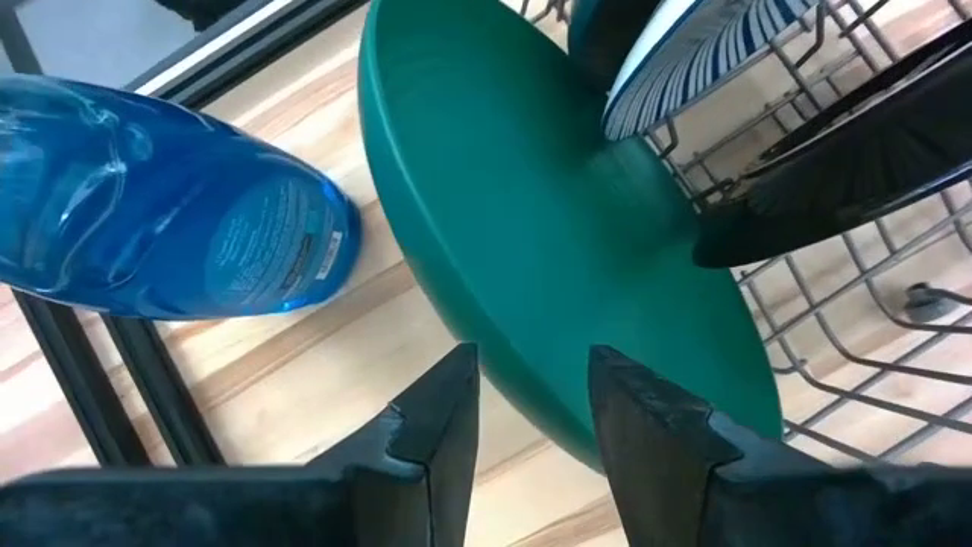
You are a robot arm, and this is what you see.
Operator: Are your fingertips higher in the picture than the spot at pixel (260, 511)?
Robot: Yes.
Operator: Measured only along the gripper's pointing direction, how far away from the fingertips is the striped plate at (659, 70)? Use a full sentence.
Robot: The forward offset of the striped plate at (659, 70) from the gripper's fingertips along the approach axis is 0.125 m.
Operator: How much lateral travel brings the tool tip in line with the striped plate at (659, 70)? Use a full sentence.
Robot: Lining my fingers up with the striped plate at (659, 70) takes a sideways move of 0.060 m right.
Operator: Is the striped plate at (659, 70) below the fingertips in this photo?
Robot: No.
